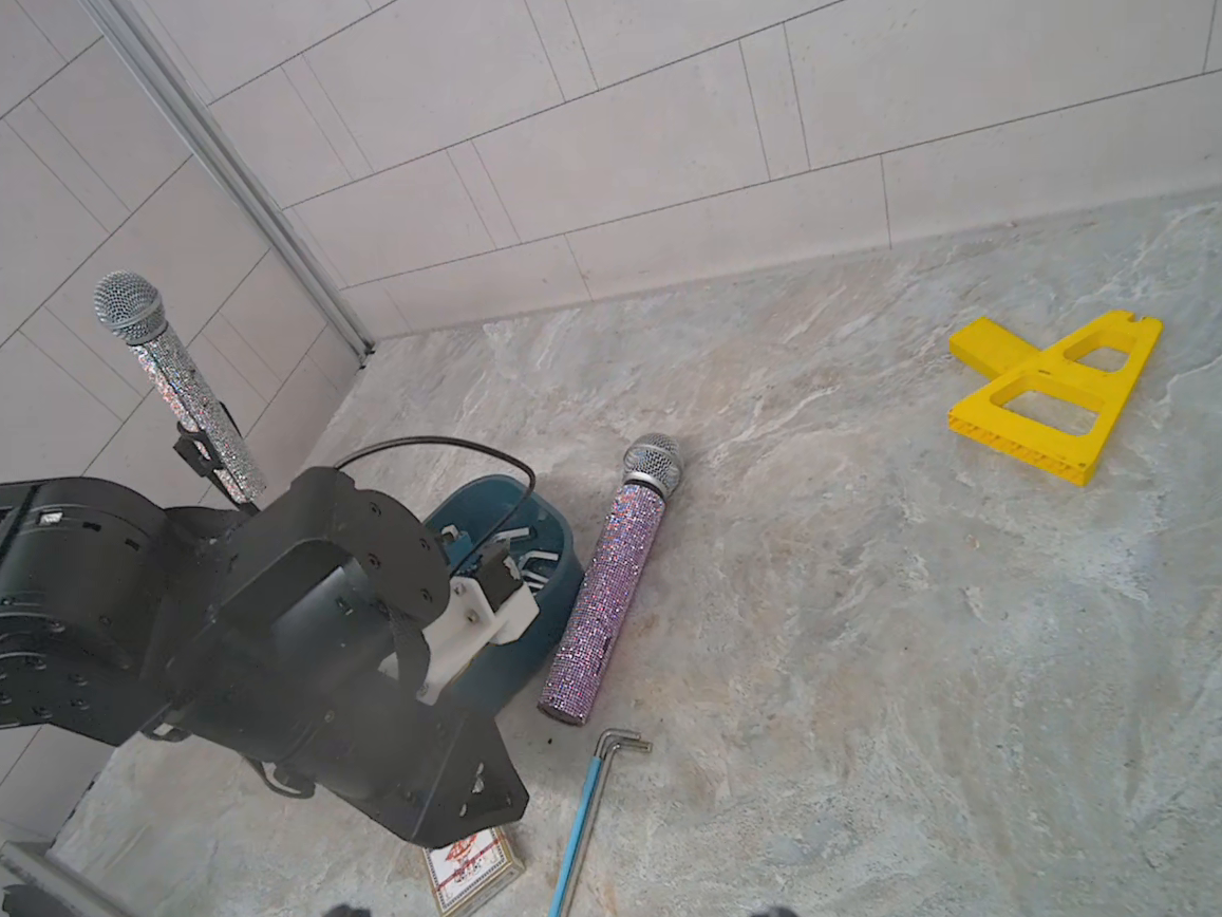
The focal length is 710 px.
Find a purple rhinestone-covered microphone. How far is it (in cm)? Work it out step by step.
Pixel: (653, 470)
Endpoints: (564, 722), (663, 435)
Size in pixels = √((663 - 564)² + (722 - 435)²) = 304 px
Actual size ≈ 23.4 cm
Distance from the camera = focal length · actual size / size in pixels = 710 · 23.4 / 304 = 54.7 cm
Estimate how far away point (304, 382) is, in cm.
103.6
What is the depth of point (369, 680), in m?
0.301
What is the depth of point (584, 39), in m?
0.653
